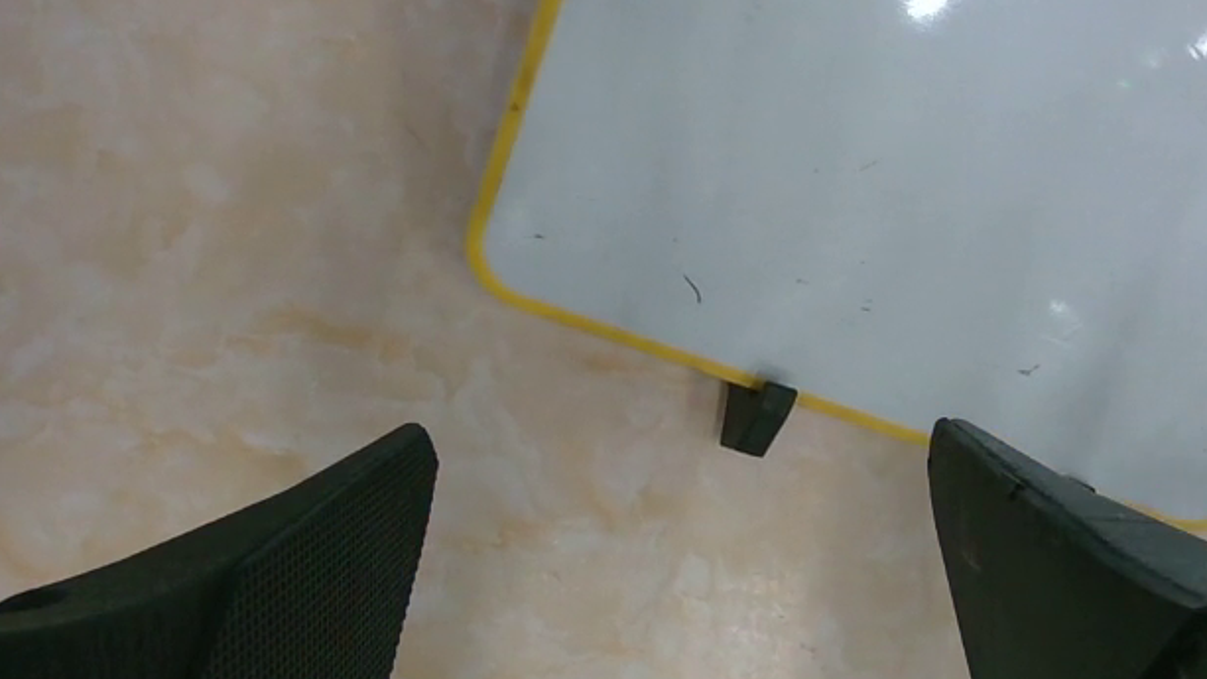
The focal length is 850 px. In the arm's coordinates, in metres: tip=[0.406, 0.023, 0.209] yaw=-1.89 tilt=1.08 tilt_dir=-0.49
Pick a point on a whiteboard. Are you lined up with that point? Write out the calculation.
Whiteboard: pixel (1001, 142)
Spot straight below the gripper: (531, 466)
Error right in the picture ≈ 0.125 m
Error up in the picture ≈ 0.098 m
Picture right, in the arm's axes = (cos(yaw), sin(yaw)) = (cos(-1.89), sin(-1.89)) = (-0.314, -0.949)
Picture up, in the arm's axes = (-sin(yaw), cos(yaw)) = (0.949, -0.314)
Move = error right * picture right + error up * picture up = 0.125 * (-0.314, -0.949) + 0.098 * (0.949, -0.314) = (0.054, -0.149) m
Goal = tip + move = (0.406, 0.023) + (0.054, -0.149) = (0.460, -0.126) m
Length of the move = sqrt(0.054^2 + (-0.149)^2) = 0.158 m
Lined up (within 0.02 m)? 0.158 >= 0.02, so no
